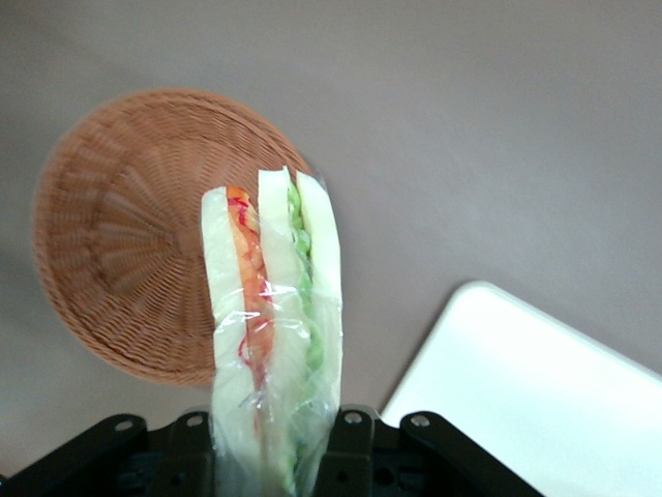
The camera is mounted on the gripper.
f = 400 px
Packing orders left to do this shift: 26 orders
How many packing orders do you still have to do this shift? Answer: 26 orders
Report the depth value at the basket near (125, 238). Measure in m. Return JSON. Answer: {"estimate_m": 0.437}
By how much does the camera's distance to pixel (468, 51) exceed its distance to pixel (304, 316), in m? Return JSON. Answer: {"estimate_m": 0.286}
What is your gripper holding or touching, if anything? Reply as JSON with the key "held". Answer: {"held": "sandwich in clear plastic wrap"}
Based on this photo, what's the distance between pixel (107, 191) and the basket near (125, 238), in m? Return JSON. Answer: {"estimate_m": 0.054}
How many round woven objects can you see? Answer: Just one
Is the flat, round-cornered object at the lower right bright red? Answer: No, it's white.
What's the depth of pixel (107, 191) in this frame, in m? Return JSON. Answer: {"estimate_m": 0.428}
